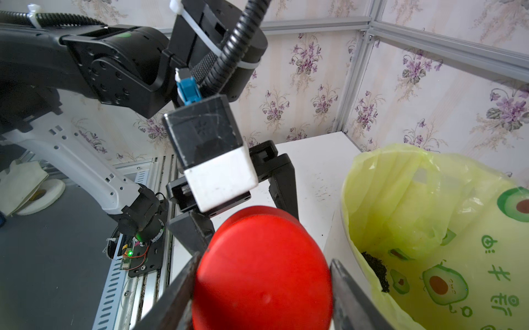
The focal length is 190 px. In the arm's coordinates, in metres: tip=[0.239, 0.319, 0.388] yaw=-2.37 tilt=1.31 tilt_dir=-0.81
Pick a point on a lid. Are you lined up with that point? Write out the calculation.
Lid: pixel (262, 266)
Going straight down, the gripper lands at: (267, 269)
Offset right in the image ≈ -0.003 m
Offset up in the image ≈ -0.004 m
Image right, in the arm's axes = (cos(yaw), sin(yaw)) = (cos(-2.37), sin(-2.37)) = (-0.717, -0.697)
Image up, in the arm's axes = (-sin(yaw), cos(yaw)) = (0.697, -0.717)
Move = offset right × image right + offset up × image up = -0.003 × (-0.717, -0.697) + (-0.004) × (0.697, -0.717) = (-0.001, 0.005) m
Target = tip + move = (0.239, 0.319) + (-0.001, 0.005) = (0.238, 0.324) m
Length of the move = √((-0.001)² + 0.005²) = 0.005 m
Lined up (within 0.02 m)? 0.005 < 0.02, so yes
